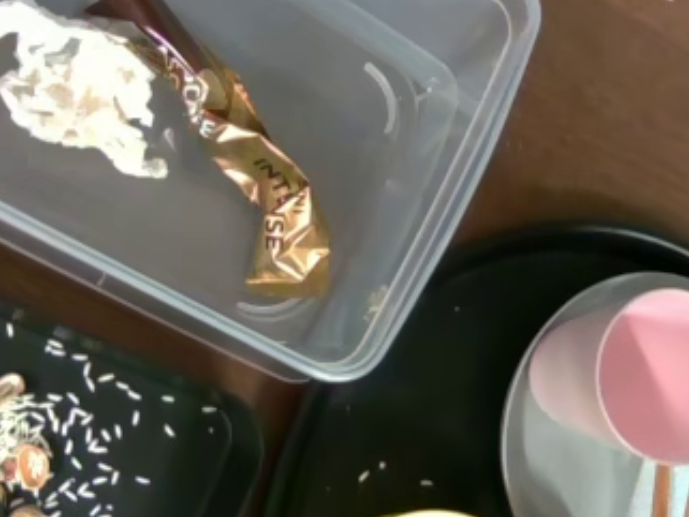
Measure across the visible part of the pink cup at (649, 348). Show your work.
Real size: about 7.4 cm
Edge pixels: (616, 444), (671, 289)
Apparent size = sqrt((671 - 616)^2 + (444 - 289)^2) = 164 px
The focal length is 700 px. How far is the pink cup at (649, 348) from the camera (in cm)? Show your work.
Distance from the camera = focal length * real size / apparent size = 700 * 7.4 / 164 = 31.6 cm
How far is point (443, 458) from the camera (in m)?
0.36
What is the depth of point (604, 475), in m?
0.39
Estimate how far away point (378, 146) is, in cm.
37.2
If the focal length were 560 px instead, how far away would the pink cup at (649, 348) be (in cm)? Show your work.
Distance from the camera = focal length * real size / apparent size = 560 * 7.4 / 164 = 25.3 cm
